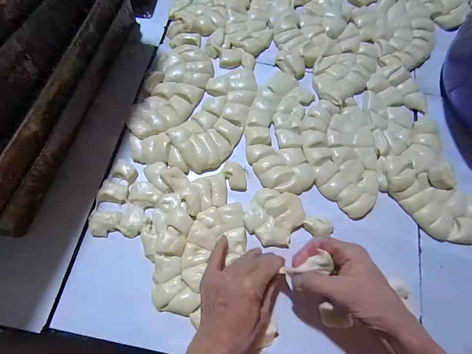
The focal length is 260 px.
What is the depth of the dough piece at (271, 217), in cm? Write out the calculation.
Endpoints: (244, 217), (306, 217)
Real size ≈ 9.4 cm
Size in the image = 306 - 244 = 62 px
Distance = focal length × real size / size in the image = 260 × 9.4 / 62 = 39.4 cm
